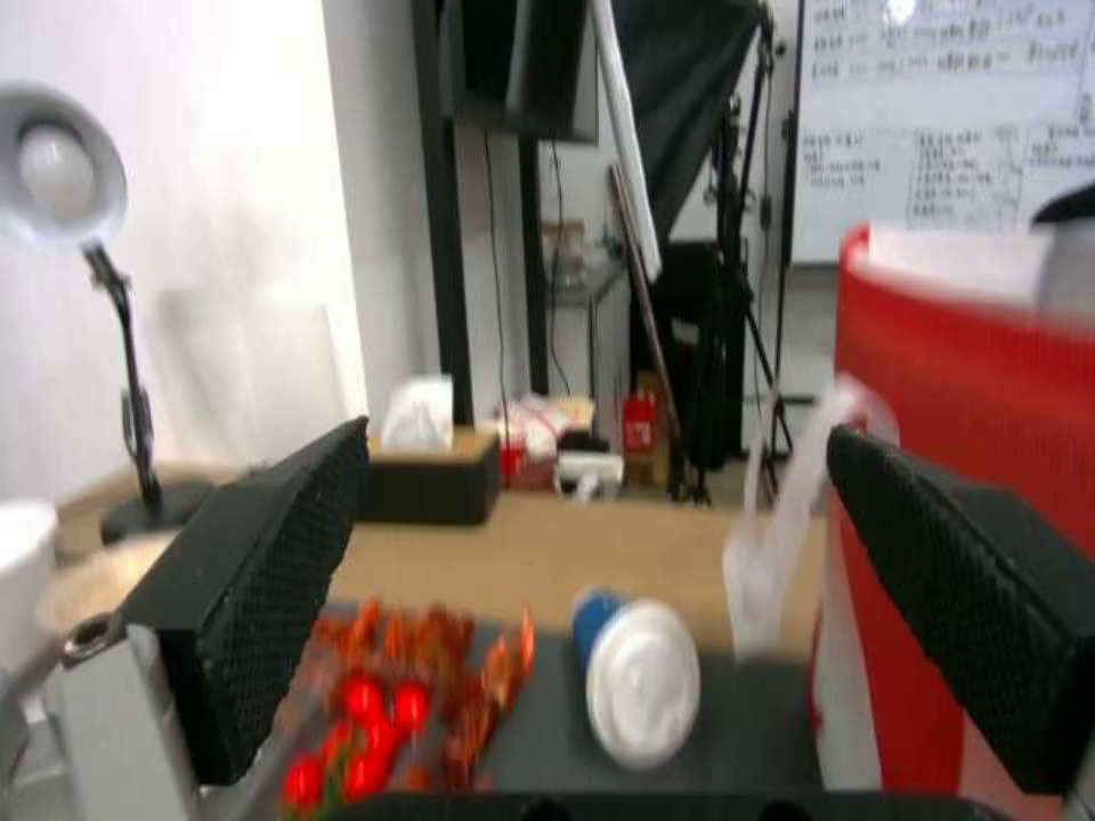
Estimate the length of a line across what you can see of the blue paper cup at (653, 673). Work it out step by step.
Actual size ≈ 8.8 cm
Edges: (584, 687), (699, 665)
Size in the image = √((699 − 584)² + (687 − 665)²) = 117 px
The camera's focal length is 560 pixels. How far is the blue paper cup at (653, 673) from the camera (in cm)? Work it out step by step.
Depth = focal length × actual size / size in the image = 560 × 8.8 / 117 = 42.1 cm
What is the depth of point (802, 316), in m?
2.669
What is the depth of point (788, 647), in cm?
51.5
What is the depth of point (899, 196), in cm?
220.8
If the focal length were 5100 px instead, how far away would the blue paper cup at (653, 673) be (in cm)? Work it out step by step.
Depth = focal length × actual size / size in the image = 5100 × 8.8 / 117 = 383.6 cm
